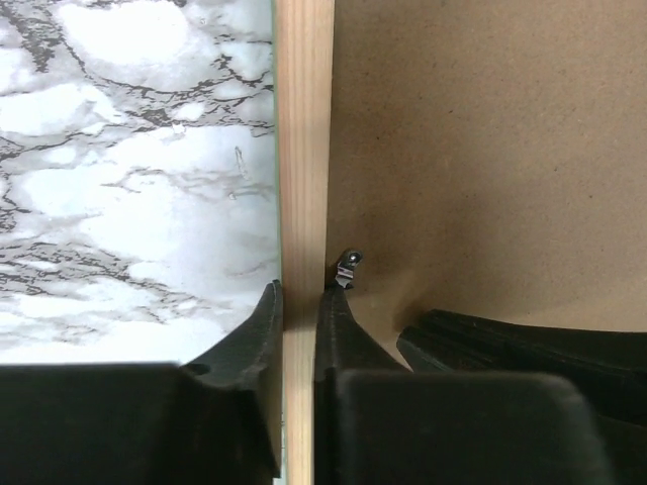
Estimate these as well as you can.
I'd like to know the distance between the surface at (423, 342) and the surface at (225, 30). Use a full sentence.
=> The distance separating the surface at (423, 342) and the surface at (225, 30) is roughly 11.9 centimetres.
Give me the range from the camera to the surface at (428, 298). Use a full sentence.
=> The camera sees the surface at (428, 298) at a depth of 16.0 centimetres.
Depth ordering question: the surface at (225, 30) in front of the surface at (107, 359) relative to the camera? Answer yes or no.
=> yes
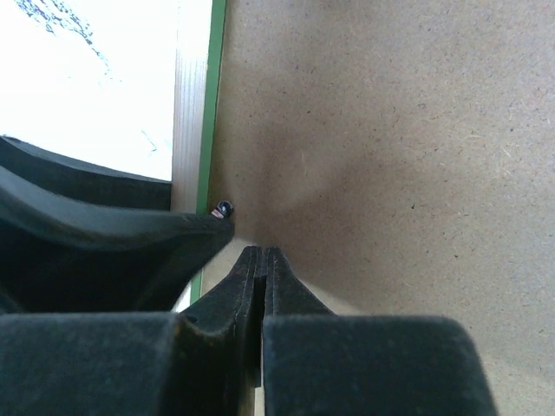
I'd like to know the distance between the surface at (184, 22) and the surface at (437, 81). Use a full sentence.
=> The distance separating the surface at (184, 22) and the surface at (437, 81) is roughly 9.0 centimetres.
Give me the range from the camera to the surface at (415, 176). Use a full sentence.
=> The camera sees the surface at (415, 176) at a depth of 11.2 centimetres.
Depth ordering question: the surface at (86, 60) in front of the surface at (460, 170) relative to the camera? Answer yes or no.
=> no
